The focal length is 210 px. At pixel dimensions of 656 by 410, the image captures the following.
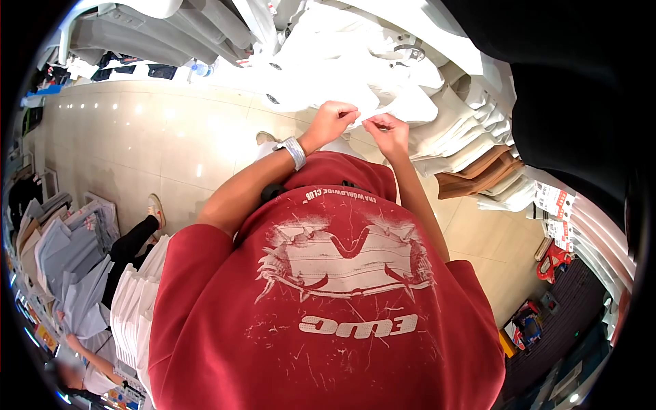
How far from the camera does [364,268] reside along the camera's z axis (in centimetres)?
21.4

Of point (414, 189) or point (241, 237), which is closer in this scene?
point (241, 237)

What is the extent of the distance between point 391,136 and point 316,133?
0.472ft

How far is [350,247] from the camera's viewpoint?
0.24m

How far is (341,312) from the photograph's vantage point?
7.44 inches

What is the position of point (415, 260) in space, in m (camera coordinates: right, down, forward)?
(0.107, 0.061, 0.229)

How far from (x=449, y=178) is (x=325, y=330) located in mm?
753

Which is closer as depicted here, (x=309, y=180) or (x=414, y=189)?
(x=309, y=180)

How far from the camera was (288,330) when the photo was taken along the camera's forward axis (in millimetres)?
156

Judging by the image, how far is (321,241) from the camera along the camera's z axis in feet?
0.83

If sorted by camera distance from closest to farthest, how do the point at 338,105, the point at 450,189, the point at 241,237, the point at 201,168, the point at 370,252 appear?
1. the point at 370,252
2. the point at 241,237
3. the point at 338,105
4. the point at 450,189
5. the point at 201,168

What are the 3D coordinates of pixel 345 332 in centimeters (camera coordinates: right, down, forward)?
(1.9, 11.5, 17.1)

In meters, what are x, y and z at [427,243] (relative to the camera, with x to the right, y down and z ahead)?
(0.144, 0.048, 0.267)

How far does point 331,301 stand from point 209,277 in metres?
0.14

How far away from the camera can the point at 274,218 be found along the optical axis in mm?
299

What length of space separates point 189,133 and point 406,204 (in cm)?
142.7

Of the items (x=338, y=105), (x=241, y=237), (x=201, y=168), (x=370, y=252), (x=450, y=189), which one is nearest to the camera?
(x=370, y=252)

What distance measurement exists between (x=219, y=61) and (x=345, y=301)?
4.378ft

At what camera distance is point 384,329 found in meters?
0.17

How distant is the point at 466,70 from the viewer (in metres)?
0.16

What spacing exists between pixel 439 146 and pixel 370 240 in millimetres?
418

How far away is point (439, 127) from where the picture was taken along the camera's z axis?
470 mm

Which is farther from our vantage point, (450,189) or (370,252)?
(450,189)
